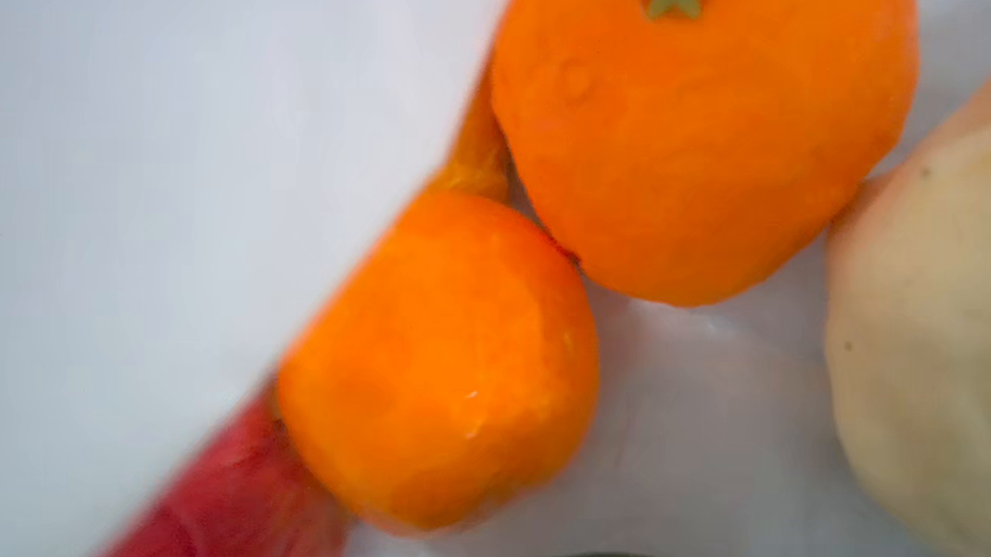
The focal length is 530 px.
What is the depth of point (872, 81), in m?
0.08
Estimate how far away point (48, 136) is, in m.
0.17
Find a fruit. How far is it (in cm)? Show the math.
Pixel: (695, 136)
Endpoints: (492, 94), (912, 94)
Size in the image = 912 - 492 = 420 px
Real size ~ 6.9 cm
Distance from the camera = focal length * real size / size in the image = 530 * 6.9 / 420 = 8.7 cm
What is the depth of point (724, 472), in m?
0.12
